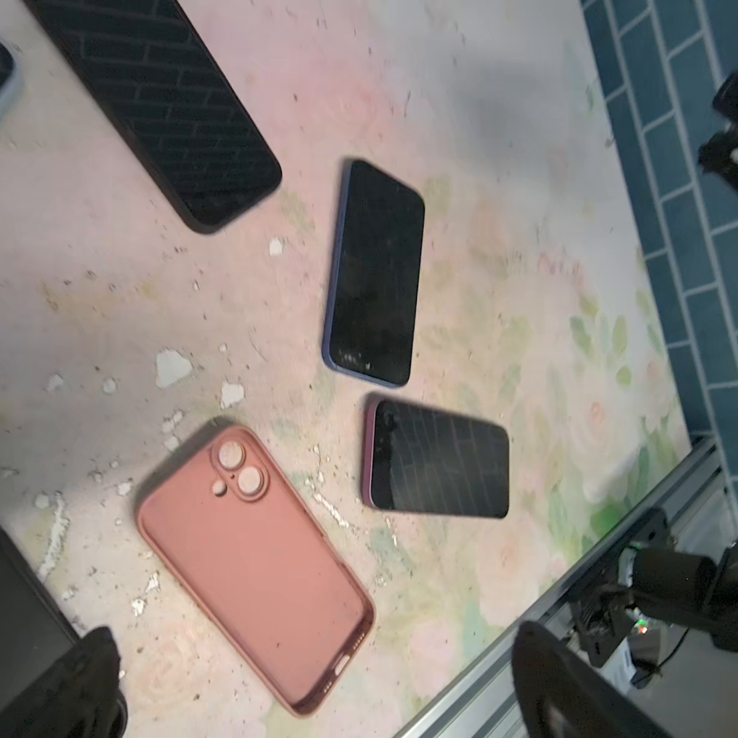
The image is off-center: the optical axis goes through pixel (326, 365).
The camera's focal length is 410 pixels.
Question: I need the 3D location of the small black phone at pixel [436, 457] in the camera's coordinate frame (x forward, y left, z up). What is it in inches?
Answer: (12.1, -3.6, -1.5)

